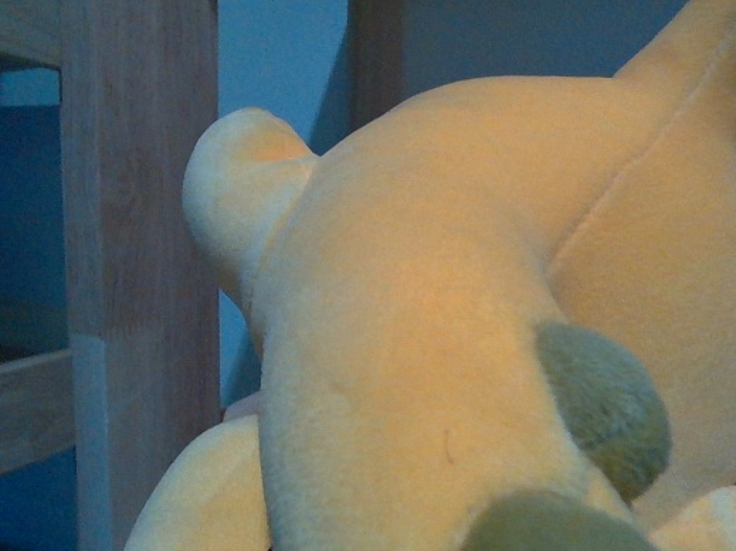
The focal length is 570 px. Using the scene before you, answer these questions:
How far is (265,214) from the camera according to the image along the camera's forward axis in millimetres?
125

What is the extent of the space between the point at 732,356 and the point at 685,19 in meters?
0.08

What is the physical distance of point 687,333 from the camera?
119 mm

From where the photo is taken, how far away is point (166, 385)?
0.25 metres

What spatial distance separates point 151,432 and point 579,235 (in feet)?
0.65

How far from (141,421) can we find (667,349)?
0.20 metres

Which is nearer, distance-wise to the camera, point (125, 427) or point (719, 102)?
point (719, 102)

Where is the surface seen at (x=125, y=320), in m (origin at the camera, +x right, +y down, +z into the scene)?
(-0.096, 0.018, 0.224)

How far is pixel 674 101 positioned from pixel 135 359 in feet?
0.68

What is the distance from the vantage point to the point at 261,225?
0.12 m

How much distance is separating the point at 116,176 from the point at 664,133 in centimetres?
18.9

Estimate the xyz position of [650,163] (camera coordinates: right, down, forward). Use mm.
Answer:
(63, -25, 124)

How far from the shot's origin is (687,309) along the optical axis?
0.12 metres

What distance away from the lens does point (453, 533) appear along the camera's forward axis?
63 millimetres

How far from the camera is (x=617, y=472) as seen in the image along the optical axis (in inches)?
2.75

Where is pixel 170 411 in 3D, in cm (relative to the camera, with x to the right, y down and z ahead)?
(-8.7, 6.0, 24.8)

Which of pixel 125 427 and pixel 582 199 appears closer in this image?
pixel 582 199

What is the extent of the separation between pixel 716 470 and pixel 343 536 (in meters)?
0.10

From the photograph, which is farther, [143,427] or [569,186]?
[143,427]

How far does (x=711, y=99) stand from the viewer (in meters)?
0.13

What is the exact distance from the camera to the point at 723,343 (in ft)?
0.40
